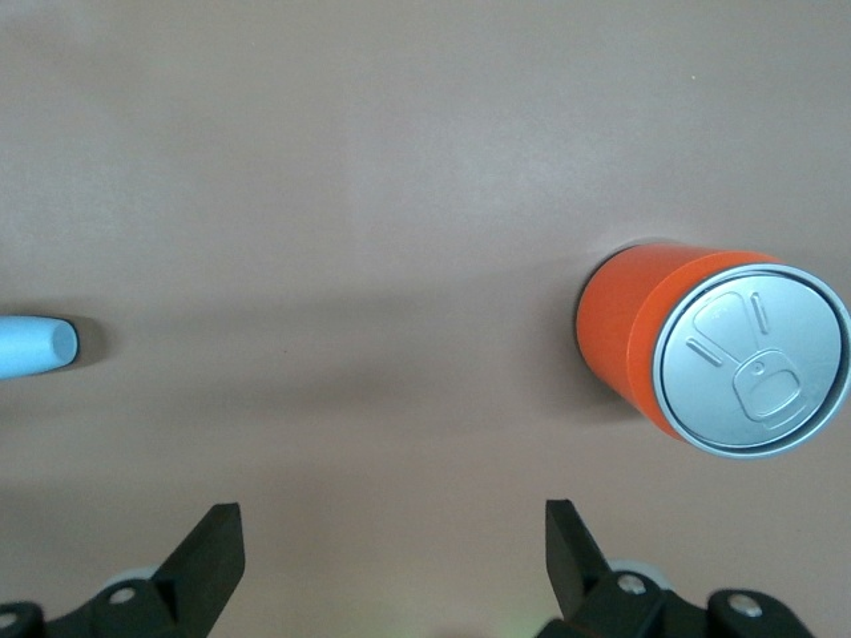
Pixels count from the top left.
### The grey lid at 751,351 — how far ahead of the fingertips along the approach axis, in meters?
The grey lid at 751,351: 0.254 meters.

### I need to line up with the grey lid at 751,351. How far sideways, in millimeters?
It comes to 278 millimeters right.

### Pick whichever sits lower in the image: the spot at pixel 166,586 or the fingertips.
In the image, the spot at pixel 166,586 appears lower than the fingertips.

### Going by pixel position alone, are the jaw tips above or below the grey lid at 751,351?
In the picture, the jaw tips are below the grey lid at 751,351.

